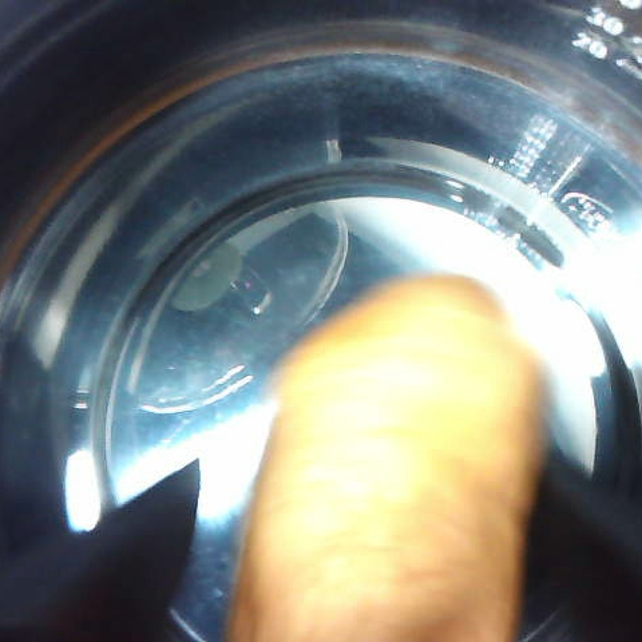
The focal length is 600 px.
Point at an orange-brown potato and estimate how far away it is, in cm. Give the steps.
Position in the image: (391, 504)
Edge pixels: (267, 447), (533, 487)
Span in pixels = √((533 - 267)² + (487 - 447)²) = 269 px
Actual span ≈ 4.2 cm
Depth = focal length × actual span / span in pixels = 600 × 4.2 / 269 = 9.4 cm
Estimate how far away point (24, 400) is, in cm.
14.6
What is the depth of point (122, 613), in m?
0.088
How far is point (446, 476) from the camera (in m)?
0.086
